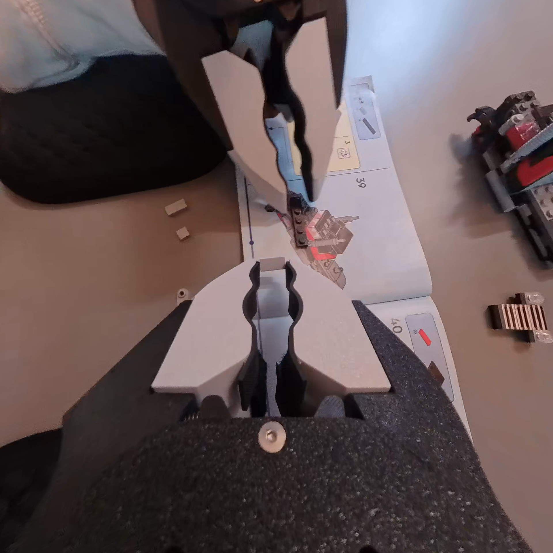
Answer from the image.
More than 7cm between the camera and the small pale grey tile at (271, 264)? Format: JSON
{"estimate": true}
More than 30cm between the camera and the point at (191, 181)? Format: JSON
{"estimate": false}
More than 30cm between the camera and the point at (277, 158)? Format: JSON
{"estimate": false}
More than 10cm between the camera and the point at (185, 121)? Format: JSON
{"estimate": true}
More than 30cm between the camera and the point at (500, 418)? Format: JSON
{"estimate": false}
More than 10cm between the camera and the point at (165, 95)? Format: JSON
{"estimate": true}
